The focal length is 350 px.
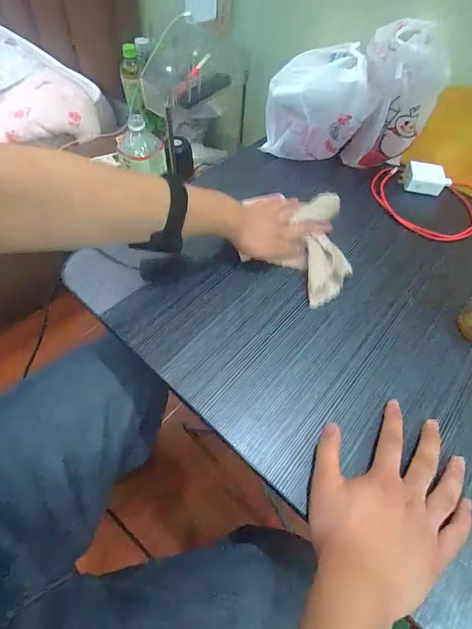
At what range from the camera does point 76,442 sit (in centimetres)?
44.0

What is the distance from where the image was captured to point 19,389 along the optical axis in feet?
1.51

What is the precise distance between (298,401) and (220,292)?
0.546ft

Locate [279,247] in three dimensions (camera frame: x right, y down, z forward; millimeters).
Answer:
(61, -95, 479)

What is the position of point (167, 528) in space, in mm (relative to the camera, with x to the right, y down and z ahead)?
(-170, 525, 881)

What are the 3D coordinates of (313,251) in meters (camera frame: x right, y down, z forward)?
(0.106, -0.087, 0.468)

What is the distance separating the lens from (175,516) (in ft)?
2.94

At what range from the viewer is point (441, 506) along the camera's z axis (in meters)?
0.33

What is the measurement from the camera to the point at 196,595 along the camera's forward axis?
1.312ft

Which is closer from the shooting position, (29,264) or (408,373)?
(408,373)

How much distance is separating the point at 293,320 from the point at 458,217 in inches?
15.74

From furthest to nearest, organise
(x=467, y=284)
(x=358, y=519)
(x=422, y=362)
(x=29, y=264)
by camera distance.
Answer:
(x=29, y=264) > (x=467, y=284) > (x=422, y=362) > (x=358, y=519)

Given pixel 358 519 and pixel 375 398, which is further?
pixel 375 398

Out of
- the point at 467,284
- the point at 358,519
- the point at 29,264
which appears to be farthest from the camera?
the point at 29,264

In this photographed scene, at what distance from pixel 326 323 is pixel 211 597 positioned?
334 mm

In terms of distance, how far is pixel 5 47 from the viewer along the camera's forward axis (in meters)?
1.03

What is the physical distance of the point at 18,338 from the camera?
96.5cm

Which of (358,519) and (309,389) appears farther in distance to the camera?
(309,389)

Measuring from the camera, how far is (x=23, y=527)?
36.1 cm

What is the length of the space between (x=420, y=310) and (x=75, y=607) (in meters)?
0.51

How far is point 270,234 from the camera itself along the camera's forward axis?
1.540 ft

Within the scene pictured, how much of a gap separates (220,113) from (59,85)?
470mm

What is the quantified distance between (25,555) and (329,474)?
0.994ft
